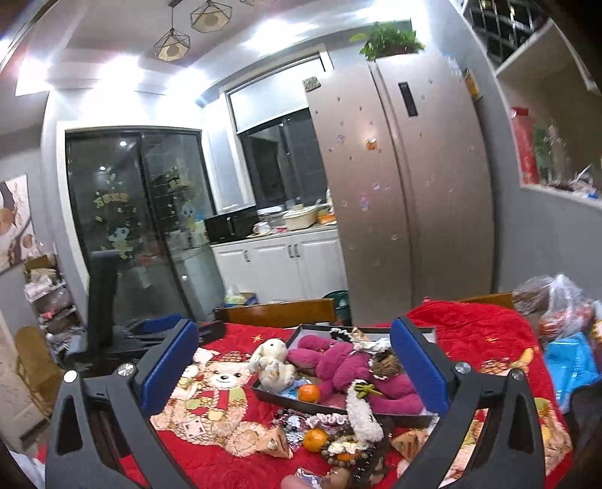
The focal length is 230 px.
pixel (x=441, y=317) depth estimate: 0.43 m
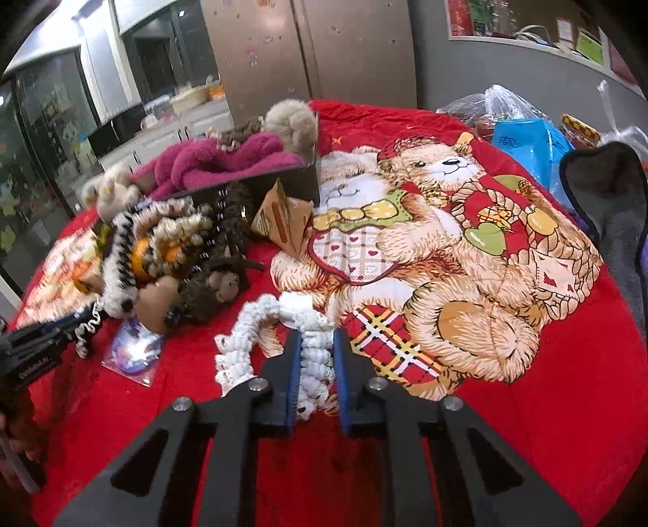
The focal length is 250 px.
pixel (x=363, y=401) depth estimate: 0.07 m
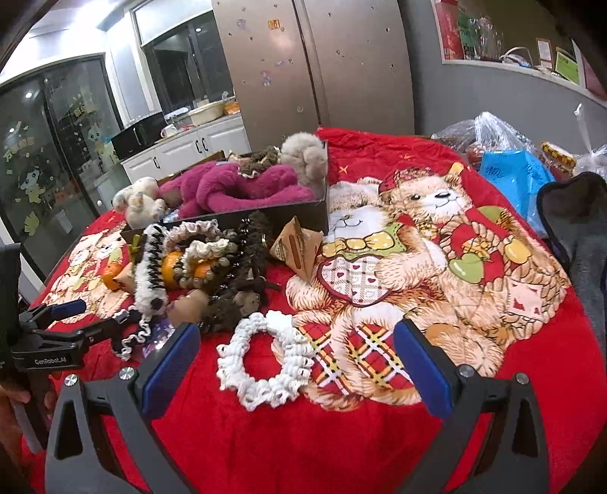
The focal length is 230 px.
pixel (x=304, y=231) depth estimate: 0.22 m
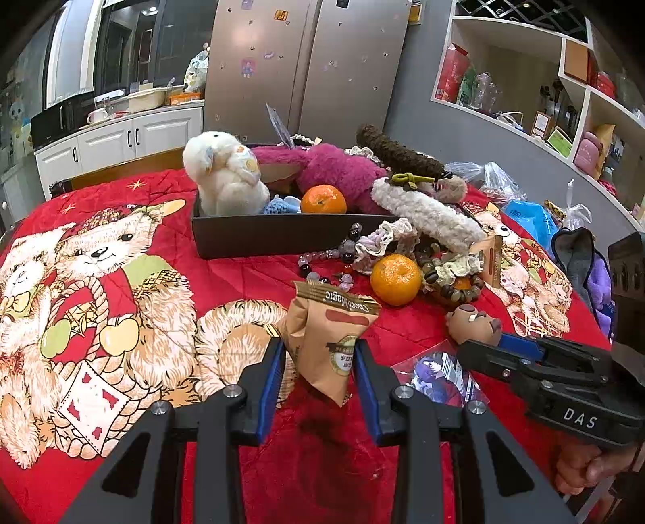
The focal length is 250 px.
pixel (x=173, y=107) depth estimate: 1.00 m
